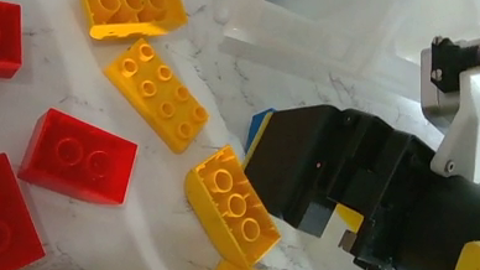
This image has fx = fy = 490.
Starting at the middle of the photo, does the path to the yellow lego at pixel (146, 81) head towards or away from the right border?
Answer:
away from
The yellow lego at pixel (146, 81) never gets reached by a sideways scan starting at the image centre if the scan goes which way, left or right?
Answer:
right
